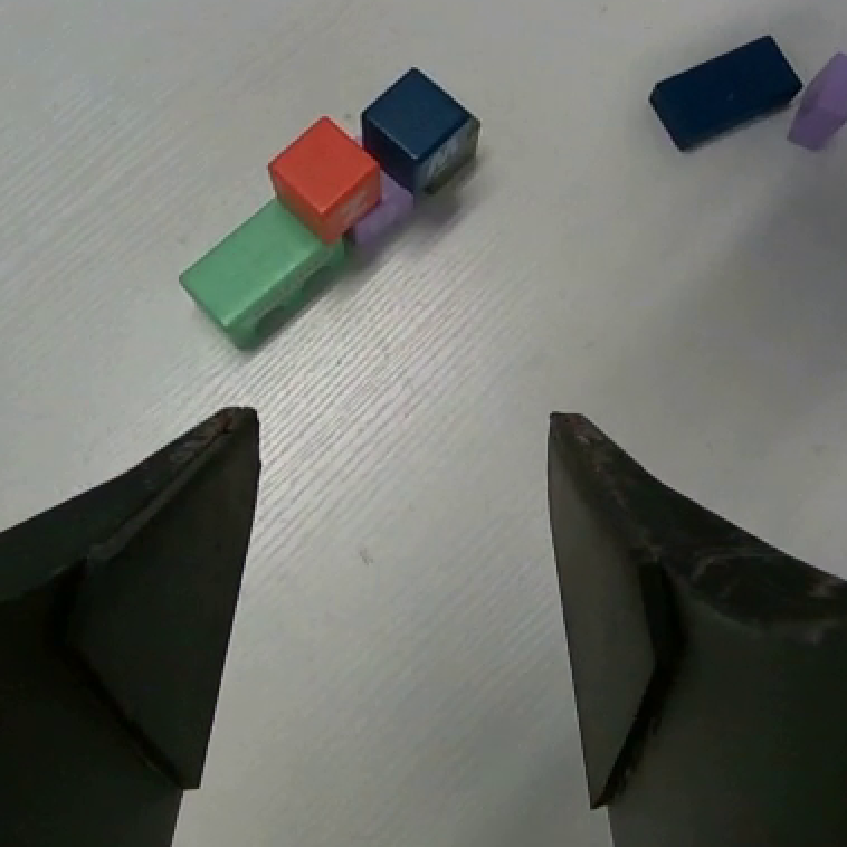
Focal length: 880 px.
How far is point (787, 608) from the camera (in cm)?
6.7
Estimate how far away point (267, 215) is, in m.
0.345
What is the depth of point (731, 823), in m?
0.066
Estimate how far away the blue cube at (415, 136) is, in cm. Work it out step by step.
Real span ~ 3.7 cm
Edges: (383, 169), (453, 99)
Span in pixels = sqrt((453 - 383)**2 + (169 - 99)**2) = 99 px
Distance = focal length * real span / span in pixels = 880 * 3.7 / 99 = 32.9 cm
